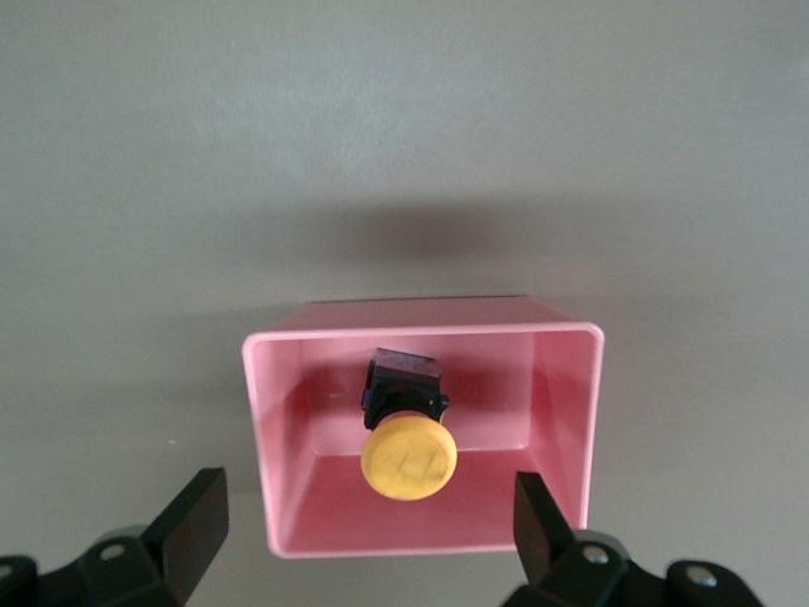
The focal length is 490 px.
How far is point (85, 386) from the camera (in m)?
0.271
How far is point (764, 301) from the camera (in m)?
0.267
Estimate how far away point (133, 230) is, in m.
0.249
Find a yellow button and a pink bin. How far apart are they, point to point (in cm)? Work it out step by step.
Yellow button: at (411, 452), depth ≈ 19.4 cm
Pink bin: at (521, 363), depth ≈ 27.2 cm
Difference in the image plane ≈ 6.7 cm
Depth difference = 27.2 - 19.4 = 7.8 cm
Distance = √(difference in the image plane² + depth difference²) = √(6.7² + 7.8²) = 10.3 cm
